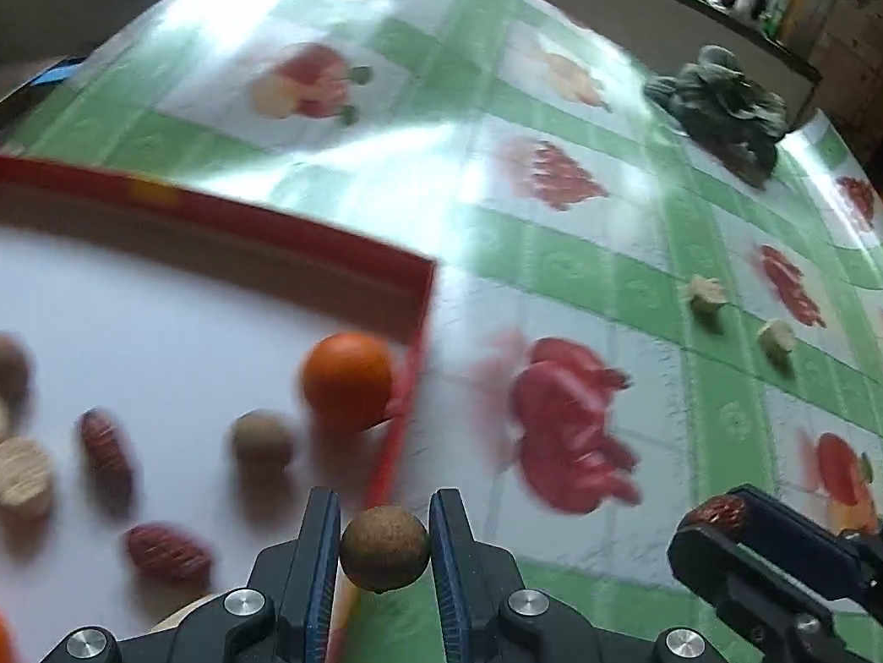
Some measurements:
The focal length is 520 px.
- Could a parallel gripper set to 66 mm close around the orange at (347,369)?
(A) Yes
(B) No
- A
- Of the orange at (347,369) and the brown round fruit at (385,545), which one is farther from the camera?
(A) the orange
(B) the brown round fruit
- A
- How far does the red-rimmed white tray at (174,309) lie from the point of view of this shot?
(A) 205 mm
(B) 146 mm
(C) 103 mm
- A
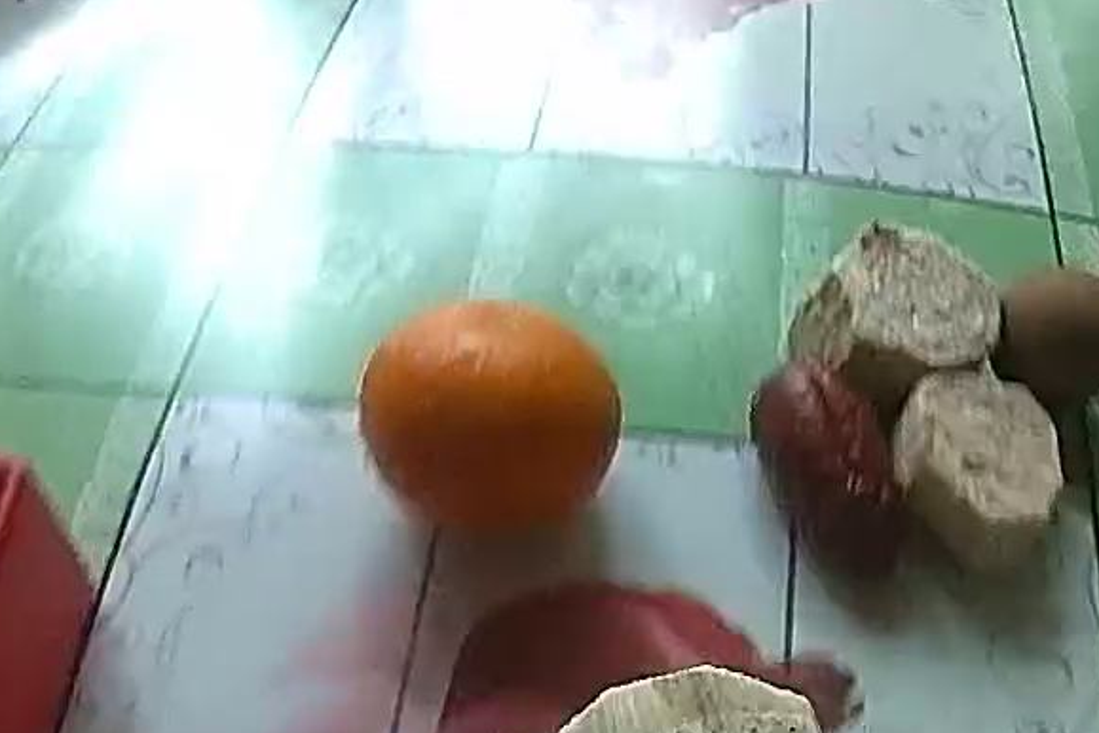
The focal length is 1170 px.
- Of the orange at (484,403) and the pale chunk at (896,308), which one is farther from the camera?
(A) the orange
(B) the pale chunk
- B
